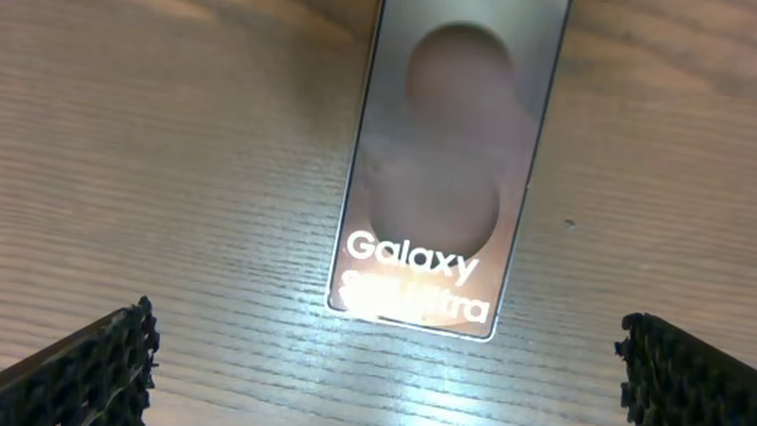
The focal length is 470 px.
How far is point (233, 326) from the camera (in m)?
0.22
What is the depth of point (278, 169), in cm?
21.0
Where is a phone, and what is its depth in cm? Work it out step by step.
Position in the image: (474, 9)
Endpoints: (359, 121), (534, 156)
Span in pixels = √((534 - 359)² + (156 - 121)²) = 178 px
Real span ≈ 7.6 cm
Distance from the camera = focal length · real span / span in pixels = 470 · 7.6 / 178 = 20.1 cm
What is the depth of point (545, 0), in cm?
19.0
